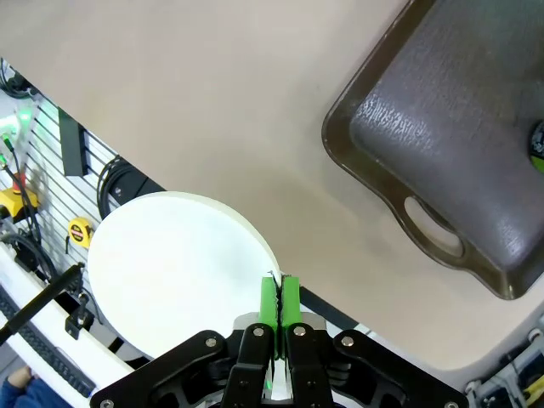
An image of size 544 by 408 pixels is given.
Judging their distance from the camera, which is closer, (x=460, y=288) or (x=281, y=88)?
(x=281, y=88)

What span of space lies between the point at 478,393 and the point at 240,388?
6.690 ft

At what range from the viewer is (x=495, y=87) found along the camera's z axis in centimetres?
21.4

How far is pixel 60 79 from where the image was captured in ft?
0.987

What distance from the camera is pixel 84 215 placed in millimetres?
549

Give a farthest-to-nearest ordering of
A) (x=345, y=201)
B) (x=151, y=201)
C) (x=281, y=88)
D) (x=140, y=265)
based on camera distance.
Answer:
(x=345, y=201) > (x=281, y=88) > (x=140, y=265) > (x=151, y=201)

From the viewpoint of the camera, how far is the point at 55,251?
0.608 m

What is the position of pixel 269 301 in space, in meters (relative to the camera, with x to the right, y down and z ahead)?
(-0.003, 0.037, 0.122)

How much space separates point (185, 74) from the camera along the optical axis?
27.3 centimetres

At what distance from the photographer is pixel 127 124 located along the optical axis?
0.996ft

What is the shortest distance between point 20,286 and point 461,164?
972mm

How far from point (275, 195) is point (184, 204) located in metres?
0.160

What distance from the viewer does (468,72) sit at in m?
0.217

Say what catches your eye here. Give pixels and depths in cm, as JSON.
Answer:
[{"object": "yellow tape measure", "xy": [79, 232], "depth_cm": 54.3}, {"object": "slotted wall panel", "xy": [57, 189], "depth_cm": 54.3}]

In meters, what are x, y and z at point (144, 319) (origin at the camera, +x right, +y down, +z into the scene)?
(-0.084, 0.069, 0.177)

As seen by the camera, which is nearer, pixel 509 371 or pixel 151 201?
pixel 151 201

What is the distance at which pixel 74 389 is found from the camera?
723 millimetres

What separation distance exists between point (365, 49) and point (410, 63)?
0.041 meters
